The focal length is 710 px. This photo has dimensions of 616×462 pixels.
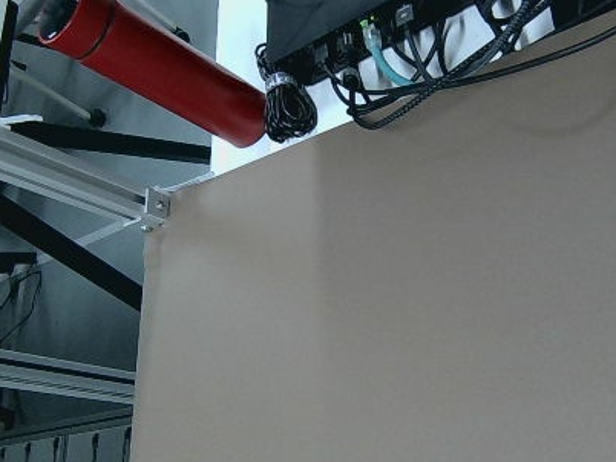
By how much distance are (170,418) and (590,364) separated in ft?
1.081

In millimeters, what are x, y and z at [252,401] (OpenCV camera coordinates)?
(-39, 120, 503)

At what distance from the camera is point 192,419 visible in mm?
537

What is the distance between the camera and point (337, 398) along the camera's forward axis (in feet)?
1.492

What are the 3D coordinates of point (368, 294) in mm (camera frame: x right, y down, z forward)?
(39, 41, 460)

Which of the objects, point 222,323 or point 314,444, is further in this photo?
point 222,323

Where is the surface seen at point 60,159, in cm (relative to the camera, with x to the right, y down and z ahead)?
(-19.4, -5.6, 57.9)

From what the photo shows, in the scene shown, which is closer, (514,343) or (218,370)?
(514,343)

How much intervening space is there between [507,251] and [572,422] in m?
0.100

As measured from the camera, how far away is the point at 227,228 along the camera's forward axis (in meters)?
0.583

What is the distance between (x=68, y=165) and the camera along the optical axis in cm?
58.1

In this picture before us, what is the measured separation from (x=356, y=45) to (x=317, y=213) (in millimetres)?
140

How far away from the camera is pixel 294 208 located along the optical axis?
534mm

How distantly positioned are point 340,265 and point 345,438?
114mm

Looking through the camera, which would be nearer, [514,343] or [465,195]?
[514,343]

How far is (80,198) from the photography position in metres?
0.593

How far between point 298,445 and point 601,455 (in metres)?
0.201

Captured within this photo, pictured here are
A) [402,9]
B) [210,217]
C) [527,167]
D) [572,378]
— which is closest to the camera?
[572,378]

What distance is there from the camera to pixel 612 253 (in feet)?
1.170

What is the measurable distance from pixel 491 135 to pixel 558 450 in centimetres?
18.8

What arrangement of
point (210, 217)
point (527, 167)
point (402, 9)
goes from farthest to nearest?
point (210, 217) > point (402, 9) > point (527, 167)

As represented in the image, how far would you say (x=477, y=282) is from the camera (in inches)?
16.00

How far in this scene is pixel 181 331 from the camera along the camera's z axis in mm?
579
